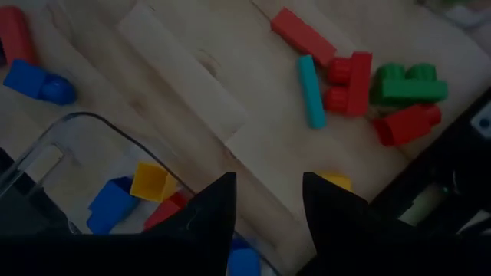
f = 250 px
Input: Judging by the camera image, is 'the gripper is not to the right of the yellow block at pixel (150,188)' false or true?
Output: false
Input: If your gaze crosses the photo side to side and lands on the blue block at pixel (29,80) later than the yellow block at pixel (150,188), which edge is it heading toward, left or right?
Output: left
